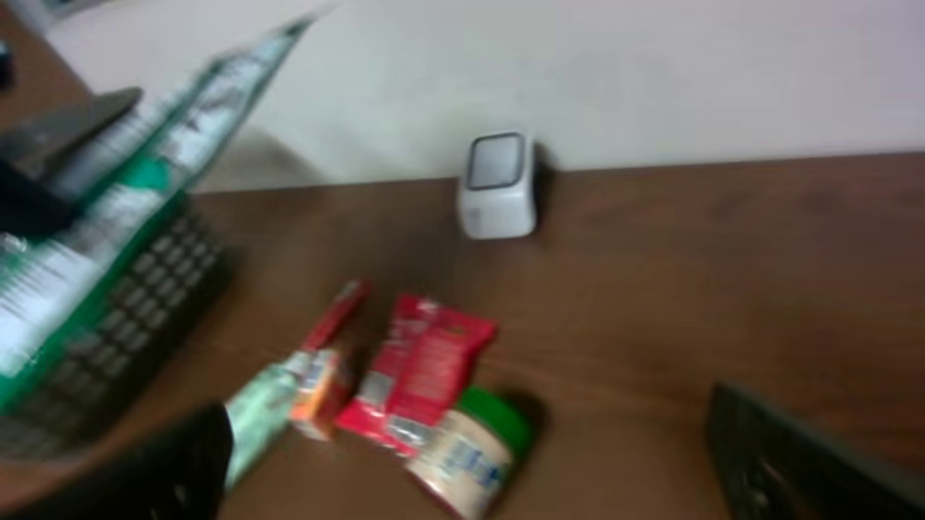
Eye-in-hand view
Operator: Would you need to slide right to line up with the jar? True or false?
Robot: True.
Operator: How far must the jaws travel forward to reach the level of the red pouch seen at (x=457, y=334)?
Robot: 32.3 cm.
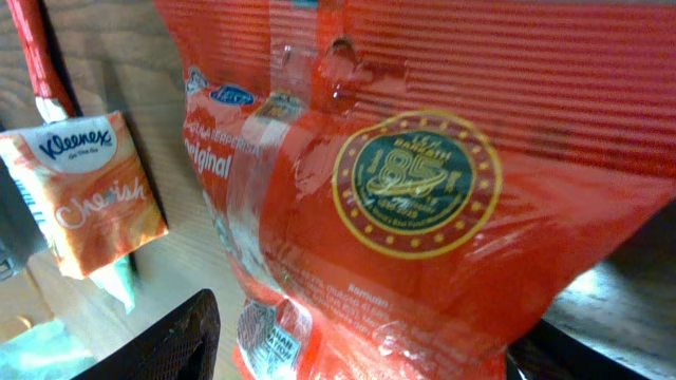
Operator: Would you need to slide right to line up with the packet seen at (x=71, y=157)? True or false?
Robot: False.
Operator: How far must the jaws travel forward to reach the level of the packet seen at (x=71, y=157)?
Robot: 7.9 cm.
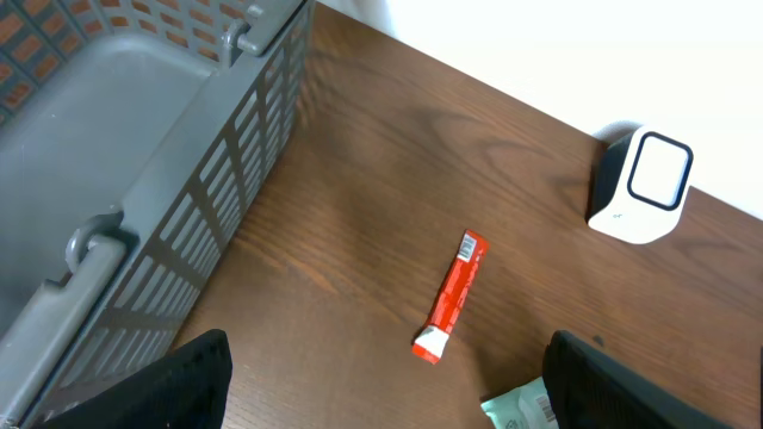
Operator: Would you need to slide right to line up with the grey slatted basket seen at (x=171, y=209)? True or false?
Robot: False.
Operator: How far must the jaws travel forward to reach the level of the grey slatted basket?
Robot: 5.6 cm.
